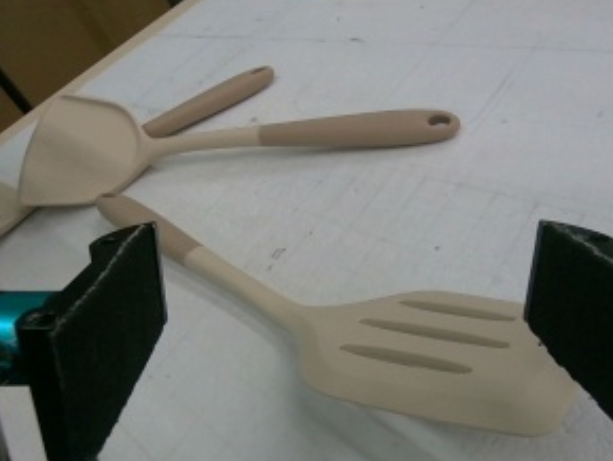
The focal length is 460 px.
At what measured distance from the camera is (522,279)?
19.6 cm

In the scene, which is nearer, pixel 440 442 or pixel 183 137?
pixel 440 442

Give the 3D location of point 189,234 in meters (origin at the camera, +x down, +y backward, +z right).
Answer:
(0.003, -0.285, -0.073)

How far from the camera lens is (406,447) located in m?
0.17

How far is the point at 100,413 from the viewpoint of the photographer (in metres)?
0.07

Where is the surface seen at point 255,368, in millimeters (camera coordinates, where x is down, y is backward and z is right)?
(62, -208, -23)

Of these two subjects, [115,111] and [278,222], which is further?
[115,111]

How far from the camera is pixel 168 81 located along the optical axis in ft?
1.52

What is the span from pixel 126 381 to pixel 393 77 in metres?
0.30

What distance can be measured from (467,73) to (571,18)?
8.1 centimetres

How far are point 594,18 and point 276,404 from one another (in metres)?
0.31

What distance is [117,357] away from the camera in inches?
2.98

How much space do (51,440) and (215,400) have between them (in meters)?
0.15

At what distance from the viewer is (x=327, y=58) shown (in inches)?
15.14

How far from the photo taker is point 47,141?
1.167 feet

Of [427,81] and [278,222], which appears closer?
[278,222]

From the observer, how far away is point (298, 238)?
0.25 m

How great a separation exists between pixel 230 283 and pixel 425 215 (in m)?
0.11

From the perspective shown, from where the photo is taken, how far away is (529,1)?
1.124 ft

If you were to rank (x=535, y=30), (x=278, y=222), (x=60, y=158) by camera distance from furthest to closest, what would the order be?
(x=60, y=158) > (x=535, y=30) > (x=278, y=222)

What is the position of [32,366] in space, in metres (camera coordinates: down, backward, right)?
(0.018, -0.062, -0.037)

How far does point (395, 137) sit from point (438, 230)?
0.07 m

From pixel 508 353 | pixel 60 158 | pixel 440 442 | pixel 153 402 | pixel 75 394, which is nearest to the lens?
pixel 75 394
